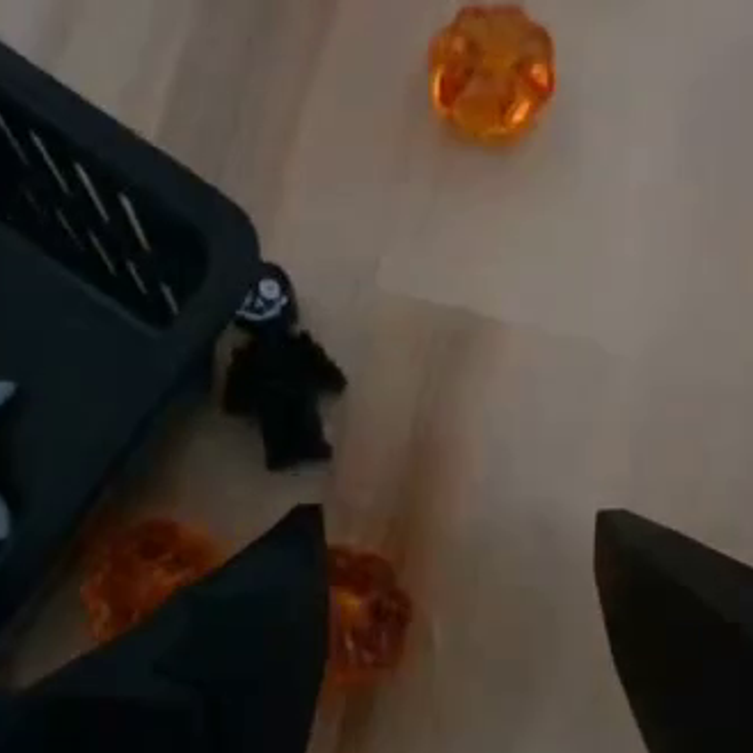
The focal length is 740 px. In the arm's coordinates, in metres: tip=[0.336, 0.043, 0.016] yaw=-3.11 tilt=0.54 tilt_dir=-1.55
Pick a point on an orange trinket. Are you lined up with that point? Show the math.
Orange trinket: pixel (367, 605)
Going straight down, the gripper lands at: (472, 551)
Error right in the picture ≈ -0.017 m
Error up in the picture ≈ -0.008 m
Picture right, in the arm's axes = (cos(yaw), sin(yaw)) = (cos(-3.11), sin(-3.11)) = (-1.000, -0.032)
Picture up, in the arm's axes = (-sin(yaw), cos(yaw)) = (0.032, -1.000)
Move = error right × picture right + error up × picture up = -0.017 × (-1.000, -0.032) + (-0.008) × (0.032, -1.000) = (0.017, 0.009) m
New position = tip + move = (0.336, 0.043) + (0.017, 0.009) = (0.353, 0.052) m
Distance to move = √(0.017² + 0.009²) = 0.019 m
Lined up (within 0.02 m)? 0.019 < 0.02, so yes
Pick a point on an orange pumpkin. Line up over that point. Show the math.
Orange pumpkin: pixel (490, 72)
Going straight down, the gripper lands at: (472, 551)
Error right in the picture ≈ 0.004 m
Error up in the picture ≈ 0.087 m
Picture right, in the arm's axes = (cos(yaw), sin(yaw)) = (cos(-3.11), sin(-3.11)) = (-1.000, -0.032)
Picture up, in the arm's axes = (-sin(yaw), cos(yaw)) = (0.032, -1.000)
Move = error right × picture right + error up × picture up = 0.004 × (-1.000, -0.032) + 0.087 × (0.032, -1.000) = (-0.001, -0.087) m
New position = tip + move = (0.336, 0.043) + (-0.001, -0.087) = (0.335, -0.044) m
Distance to move = √((-0.001)² + (-0.087)²) = 0.087 m
Lined up to begin with (within 0.02 m)? 0.087 ≥ 0.02, so no
